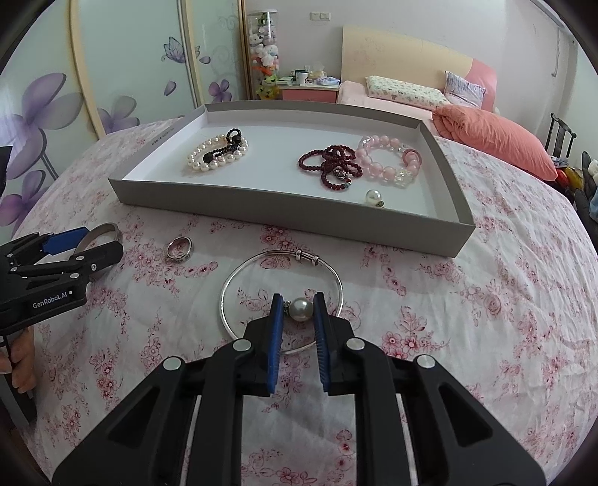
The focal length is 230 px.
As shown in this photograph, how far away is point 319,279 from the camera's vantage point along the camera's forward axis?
0.461 feet

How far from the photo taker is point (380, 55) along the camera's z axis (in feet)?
4.458

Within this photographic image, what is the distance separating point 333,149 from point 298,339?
7.40 inches

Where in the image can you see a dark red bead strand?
[332,164]

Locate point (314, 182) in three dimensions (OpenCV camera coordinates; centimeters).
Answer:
(1.4, -5.4, 20.2)

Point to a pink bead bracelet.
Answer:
[388,161]

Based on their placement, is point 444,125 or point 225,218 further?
point 444,125

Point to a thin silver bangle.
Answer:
[306,256]

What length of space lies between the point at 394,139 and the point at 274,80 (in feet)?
6.311

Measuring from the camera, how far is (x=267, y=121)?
0.294 m

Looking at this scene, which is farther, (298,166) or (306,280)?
(298,166)

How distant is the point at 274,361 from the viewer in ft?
0.232

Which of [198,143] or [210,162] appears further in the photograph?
[198,143]

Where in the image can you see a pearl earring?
(301, 308)

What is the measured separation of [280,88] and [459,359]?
6.583 feet

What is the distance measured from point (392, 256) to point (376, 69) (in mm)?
2061

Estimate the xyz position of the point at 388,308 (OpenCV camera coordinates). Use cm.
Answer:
(5.4, 3.9, 12.6)

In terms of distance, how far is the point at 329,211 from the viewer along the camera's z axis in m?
0.142

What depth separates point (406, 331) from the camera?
0.116 m

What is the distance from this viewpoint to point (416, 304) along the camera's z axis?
0.414 feet

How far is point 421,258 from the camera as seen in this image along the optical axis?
14.7 centimetres
